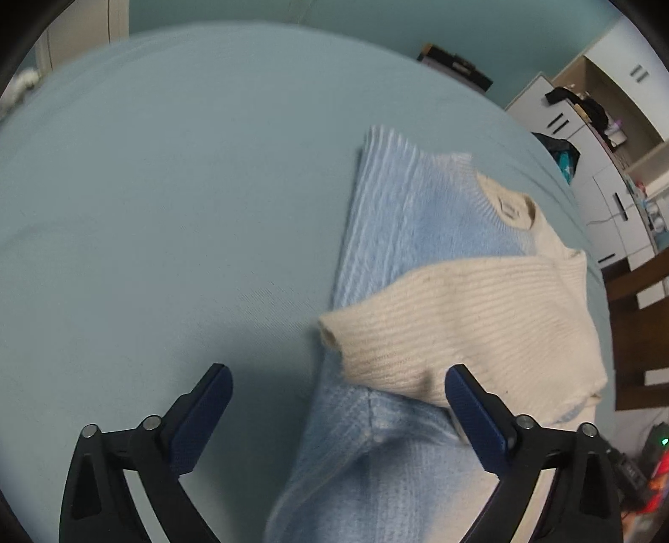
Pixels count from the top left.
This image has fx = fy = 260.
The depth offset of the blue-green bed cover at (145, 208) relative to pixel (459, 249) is -5.3 cm.
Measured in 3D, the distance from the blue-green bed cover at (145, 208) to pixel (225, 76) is 20.5 cm.
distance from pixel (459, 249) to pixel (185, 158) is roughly 24.0 cm
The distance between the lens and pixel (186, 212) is 16.1 cm.
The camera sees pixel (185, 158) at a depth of 17.6 cm.
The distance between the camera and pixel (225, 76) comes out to 23.2 cm.
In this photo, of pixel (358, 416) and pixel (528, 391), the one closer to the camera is pixel (358, 416).
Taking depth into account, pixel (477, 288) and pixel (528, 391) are 12.5 cm apart.
